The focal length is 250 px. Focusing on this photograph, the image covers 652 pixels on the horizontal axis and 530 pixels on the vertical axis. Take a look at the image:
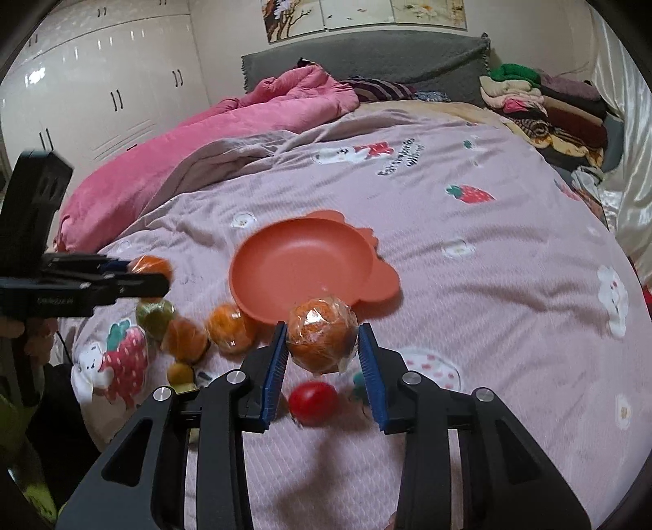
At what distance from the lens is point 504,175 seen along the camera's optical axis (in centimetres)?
34.5

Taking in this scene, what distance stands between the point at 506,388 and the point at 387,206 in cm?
24.7

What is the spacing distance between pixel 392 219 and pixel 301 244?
10.8 cm

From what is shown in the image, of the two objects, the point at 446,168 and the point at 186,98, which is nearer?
the point at 446,168

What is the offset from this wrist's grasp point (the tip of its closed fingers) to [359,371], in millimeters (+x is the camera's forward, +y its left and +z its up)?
(35, -25, -35)

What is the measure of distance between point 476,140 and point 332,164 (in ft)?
1.377

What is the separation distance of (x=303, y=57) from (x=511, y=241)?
7.171 ft

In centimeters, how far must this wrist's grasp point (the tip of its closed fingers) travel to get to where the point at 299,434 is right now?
7.6

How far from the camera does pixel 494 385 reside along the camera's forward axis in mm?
130

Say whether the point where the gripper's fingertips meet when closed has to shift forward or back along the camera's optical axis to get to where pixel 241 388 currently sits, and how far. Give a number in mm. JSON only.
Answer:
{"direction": "back", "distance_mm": 60}

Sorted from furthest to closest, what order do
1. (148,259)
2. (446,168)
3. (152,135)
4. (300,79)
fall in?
(152,135)
(300,79)
(446,168)
(148,259)

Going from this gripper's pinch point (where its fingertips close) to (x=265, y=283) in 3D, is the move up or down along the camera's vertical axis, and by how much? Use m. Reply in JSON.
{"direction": "up", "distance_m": 0.023}

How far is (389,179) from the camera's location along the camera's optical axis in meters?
0.361

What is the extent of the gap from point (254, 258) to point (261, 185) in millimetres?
193

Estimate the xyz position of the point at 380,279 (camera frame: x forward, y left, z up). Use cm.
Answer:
(19.8, -4.6, -0.9)

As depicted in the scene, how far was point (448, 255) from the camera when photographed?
219 millimetres

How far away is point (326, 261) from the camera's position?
9.92 inches

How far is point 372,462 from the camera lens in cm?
11.4

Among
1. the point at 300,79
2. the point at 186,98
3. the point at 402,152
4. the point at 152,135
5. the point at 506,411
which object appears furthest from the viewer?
the point at 186,98

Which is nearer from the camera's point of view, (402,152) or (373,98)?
(402,152)

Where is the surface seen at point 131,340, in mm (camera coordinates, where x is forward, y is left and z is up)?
(210, 213, -80)

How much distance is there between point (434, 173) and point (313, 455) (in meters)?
0.410

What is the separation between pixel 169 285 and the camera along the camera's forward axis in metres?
0.162

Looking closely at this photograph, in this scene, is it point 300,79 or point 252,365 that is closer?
point 252,365

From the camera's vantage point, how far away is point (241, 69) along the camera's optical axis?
1.845 meters

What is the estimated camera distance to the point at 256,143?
522 millimetres

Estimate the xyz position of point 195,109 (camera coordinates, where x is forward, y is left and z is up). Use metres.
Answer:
(2.114, 1.427, 1.790)
